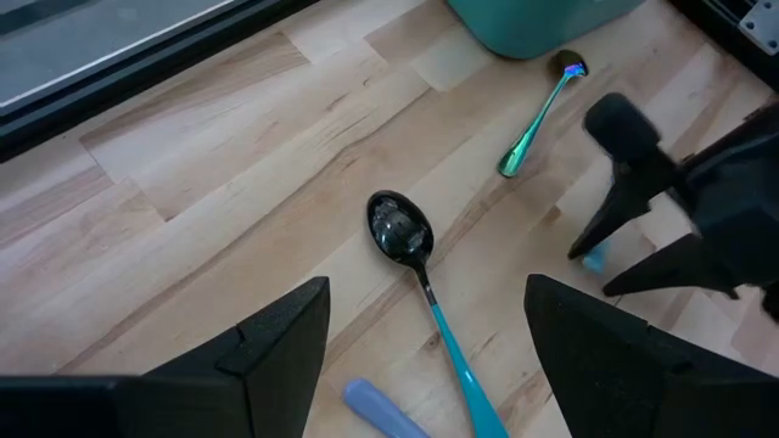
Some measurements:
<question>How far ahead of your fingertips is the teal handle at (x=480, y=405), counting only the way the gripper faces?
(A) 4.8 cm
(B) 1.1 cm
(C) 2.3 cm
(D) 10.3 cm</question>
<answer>(D)</answer>
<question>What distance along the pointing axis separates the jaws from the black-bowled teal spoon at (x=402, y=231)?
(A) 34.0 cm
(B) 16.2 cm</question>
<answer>(B)</answer>
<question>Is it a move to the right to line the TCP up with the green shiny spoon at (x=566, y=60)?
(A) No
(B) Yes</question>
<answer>(B)</answer>
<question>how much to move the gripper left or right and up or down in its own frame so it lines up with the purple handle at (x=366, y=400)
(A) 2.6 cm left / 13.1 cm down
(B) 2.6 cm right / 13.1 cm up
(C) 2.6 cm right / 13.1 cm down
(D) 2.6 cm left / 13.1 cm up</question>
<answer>(A)</answer>
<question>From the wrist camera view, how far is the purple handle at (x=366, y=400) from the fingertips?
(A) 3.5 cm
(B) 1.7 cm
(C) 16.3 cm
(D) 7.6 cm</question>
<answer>(C)</answer>
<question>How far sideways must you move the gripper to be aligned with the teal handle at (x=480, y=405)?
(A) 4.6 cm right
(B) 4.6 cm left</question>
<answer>(A)</answer>
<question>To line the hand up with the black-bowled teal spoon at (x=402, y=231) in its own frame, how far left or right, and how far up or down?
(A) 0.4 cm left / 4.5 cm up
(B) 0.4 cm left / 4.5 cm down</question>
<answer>(B)</answer>
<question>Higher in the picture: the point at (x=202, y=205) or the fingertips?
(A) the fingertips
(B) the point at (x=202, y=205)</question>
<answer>(B)</answer>
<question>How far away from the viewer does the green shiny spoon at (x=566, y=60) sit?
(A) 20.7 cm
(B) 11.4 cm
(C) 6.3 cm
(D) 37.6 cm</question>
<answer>(D)</answer>
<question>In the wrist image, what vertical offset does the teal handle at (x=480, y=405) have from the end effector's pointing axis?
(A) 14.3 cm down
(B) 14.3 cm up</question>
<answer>(A)</answer>
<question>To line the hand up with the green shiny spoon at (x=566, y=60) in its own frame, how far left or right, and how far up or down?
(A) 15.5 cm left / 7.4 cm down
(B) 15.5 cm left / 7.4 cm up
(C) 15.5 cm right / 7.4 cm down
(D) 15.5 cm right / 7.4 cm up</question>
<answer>(D)</answer>
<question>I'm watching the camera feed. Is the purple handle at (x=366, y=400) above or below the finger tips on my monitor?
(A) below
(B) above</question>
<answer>(A)</answer>
